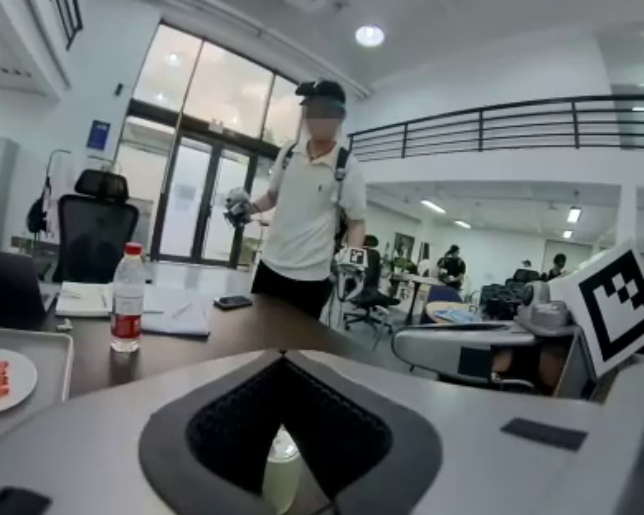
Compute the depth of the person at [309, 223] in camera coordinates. 1.02m
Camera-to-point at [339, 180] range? 0.96m
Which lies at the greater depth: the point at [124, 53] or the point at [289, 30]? the point at [289, 30]
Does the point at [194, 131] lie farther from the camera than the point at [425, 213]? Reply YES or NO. NO
